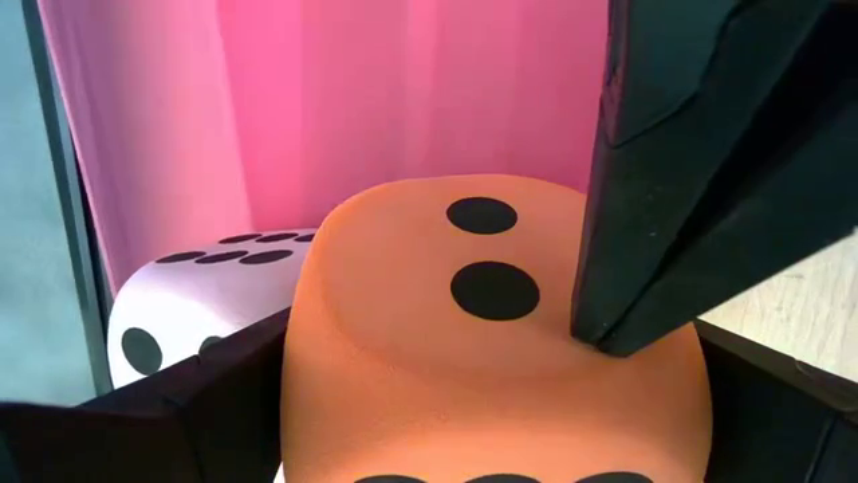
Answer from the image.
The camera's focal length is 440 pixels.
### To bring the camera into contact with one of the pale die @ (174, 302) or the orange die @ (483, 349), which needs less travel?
the orange die

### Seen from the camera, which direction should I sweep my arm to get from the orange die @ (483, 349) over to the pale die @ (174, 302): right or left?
left

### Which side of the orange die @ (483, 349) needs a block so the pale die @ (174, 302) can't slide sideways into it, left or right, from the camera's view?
left

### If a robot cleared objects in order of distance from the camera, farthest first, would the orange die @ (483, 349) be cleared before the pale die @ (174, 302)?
no

